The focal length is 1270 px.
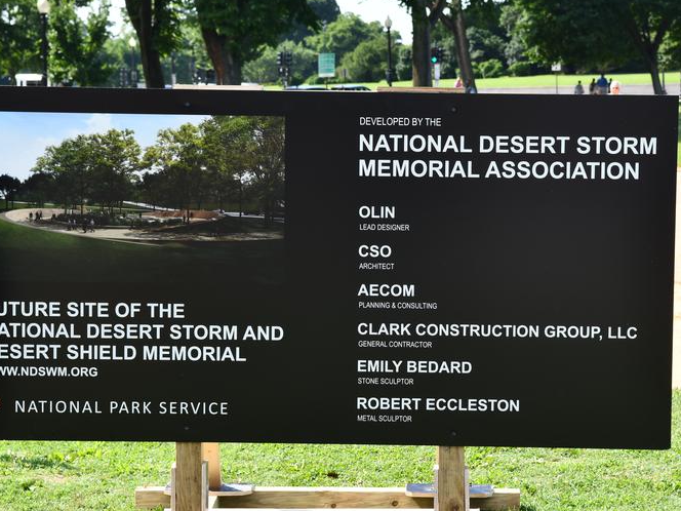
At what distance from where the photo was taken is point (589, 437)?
4.66 m

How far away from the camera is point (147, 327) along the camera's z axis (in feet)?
15.4

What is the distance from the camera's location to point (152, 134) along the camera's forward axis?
181 inches

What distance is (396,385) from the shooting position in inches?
184

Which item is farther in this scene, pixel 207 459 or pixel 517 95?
pixel 207 459

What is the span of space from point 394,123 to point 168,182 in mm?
845

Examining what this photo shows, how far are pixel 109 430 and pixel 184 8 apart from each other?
43.9 m

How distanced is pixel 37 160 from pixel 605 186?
205 centimetres

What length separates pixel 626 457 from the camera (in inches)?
255

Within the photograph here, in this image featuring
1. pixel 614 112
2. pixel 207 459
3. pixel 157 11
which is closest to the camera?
pixel 614 112

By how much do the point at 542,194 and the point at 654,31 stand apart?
219ft

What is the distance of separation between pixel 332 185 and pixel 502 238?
2.12 feet

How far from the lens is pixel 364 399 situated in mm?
4684

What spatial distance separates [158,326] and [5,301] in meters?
0.57

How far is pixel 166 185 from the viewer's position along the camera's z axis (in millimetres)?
4620

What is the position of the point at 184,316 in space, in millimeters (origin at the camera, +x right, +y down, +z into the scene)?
(-573, 224, 4671)

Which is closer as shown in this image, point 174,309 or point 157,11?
point 174,309

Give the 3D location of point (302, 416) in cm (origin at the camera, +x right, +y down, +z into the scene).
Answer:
(-14, 60, 471)

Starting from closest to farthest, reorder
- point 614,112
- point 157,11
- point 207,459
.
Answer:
point 614,112
point 207,459
point 157,11

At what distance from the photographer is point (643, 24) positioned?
6492cm

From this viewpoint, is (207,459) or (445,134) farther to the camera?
(207,459)

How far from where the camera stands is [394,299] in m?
4.64

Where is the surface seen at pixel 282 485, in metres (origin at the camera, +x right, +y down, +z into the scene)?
(-0.28, 1.11, 6.10)
